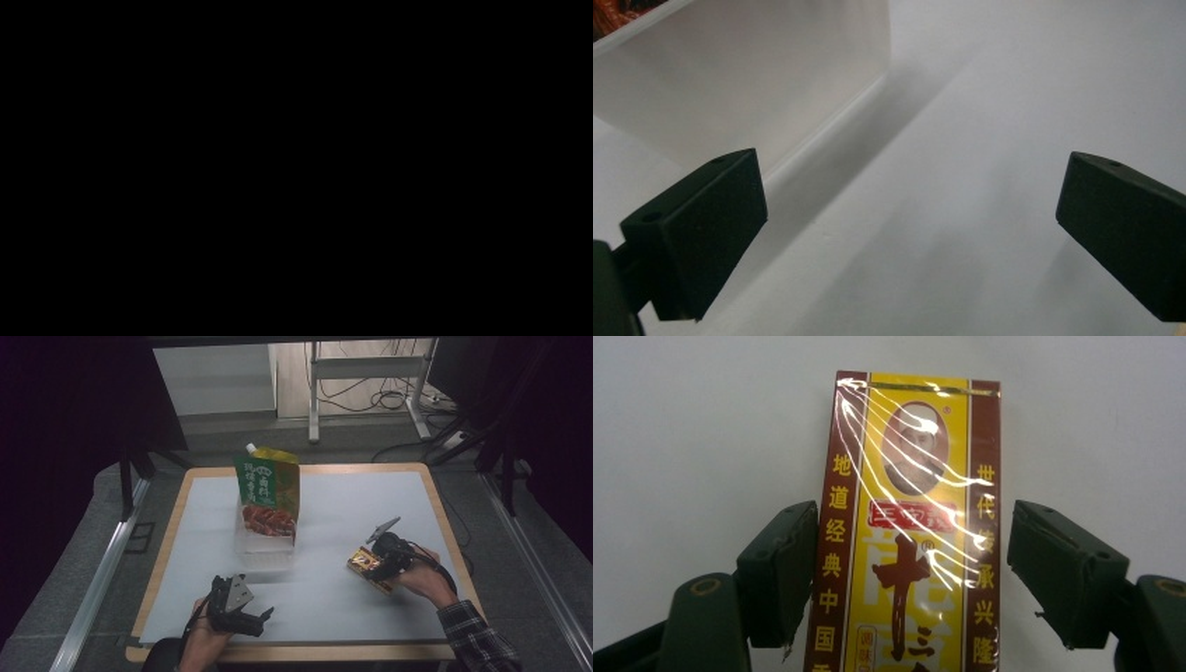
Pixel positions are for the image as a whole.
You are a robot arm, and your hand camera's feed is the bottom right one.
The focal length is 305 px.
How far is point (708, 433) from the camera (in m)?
0.13
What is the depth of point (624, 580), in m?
0.12
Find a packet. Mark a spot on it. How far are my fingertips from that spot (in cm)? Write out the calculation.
Where the fingertips would meet: at (912, 521), depth ≈ 11.2 cm
Packet: at (908, 532), depth ≈ 8.6 cm
Ahead = object depth - fingertip depth = 8.6 - 11.2 = -2.6 cm
Right of the fingertips ≈ -0.3 cm
Down from the fingertips ≈ 0.2 cm
Total distance = √(ahead² + right² + down²) = √((-2.6)² + (-0.3)² + 0.2²) = 2.6 cm
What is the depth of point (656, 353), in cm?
13.8
